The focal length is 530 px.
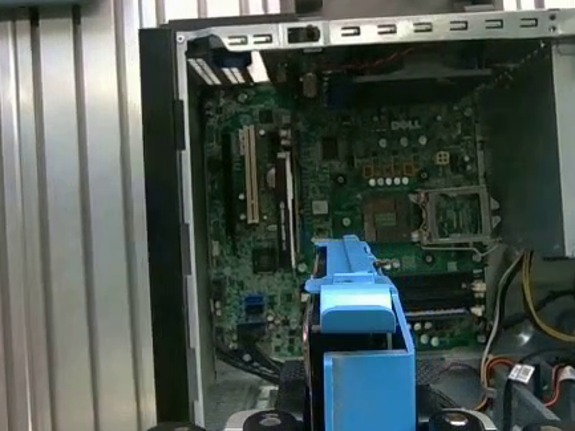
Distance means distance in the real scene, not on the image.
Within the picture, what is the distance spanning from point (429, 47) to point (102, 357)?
39.7 cm

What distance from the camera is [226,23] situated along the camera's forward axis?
346mm

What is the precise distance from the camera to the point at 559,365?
428 millimetres

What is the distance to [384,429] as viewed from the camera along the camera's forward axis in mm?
120

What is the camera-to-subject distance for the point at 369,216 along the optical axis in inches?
18.33

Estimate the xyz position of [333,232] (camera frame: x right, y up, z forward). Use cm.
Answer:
(4.2, -1.5, 46.8)

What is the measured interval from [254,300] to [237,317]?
23 millimetres

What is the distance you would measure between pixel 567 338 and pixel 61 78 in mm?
502

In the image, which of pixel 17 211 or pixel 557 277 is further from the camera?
pixel 17 211

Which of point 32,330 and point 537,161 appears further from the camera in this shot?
point 32,330

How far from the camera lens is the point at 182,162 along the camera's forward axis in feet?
1.061

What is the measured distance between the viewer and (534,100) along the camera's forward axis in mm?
351

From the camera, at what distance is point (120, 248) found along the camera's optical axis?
501mm

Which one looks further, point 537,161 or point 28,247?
point 28,247

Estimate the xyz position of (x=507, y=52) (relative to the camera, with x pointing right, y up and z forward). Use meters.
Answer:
(0.148, 0.110, 0.340)

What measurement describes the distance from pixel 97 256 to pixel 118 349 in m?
0.088

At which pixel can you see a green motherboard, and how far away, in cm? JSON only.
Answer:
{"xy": [349, 191], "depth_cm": 46.7}

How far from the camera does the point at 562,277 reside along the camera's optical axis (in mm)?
469
